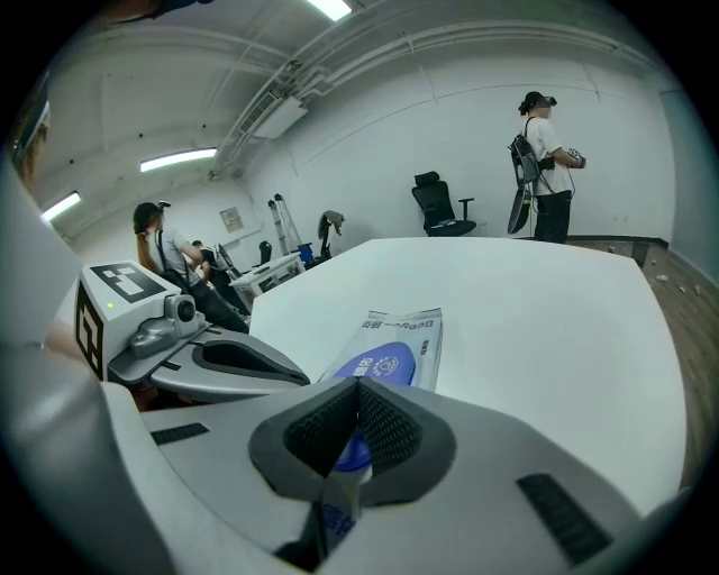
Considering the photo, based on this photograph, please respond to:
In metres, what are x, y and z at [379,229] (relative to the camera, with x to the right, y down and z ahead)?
(0.295, -0.989, 2.574)

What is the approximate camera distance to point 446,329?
7.37 inches

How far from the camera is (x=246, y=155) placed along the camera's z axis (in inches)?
100.11

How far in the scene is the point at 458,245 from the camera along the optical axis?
40.8 centimetres

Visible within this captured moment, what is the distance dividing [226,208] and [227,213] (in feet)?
0.43

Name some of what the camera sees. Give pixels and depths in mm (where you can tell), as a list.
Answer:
- office chair (442, 204): 1907 mm
- standing person (545, 169)

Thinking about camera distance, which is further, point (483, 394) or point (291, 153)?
point (291, 153)

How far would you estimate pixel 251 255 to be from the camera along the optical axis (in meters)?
3.27

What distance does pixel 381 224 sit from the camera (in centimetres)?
250.5

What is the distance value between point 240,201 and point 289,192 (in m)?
1.29

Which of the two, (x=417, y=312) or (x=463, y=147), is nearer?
(x=417, y=312)

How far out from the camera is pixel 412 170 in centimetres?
190.8

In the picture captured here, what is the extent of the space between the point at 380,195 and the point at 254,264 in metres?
2.92

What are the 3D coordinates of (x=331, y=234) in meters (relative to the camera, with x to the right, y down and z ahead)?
(-0.516, -1.054, 2.957)

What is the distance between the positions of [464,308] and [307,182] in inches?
127.35

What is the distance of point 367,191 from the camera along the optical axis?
230.2 cm

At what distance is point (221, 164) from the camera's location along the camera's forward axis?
7.352ft

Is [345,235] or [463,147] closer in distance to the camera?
[463,147]
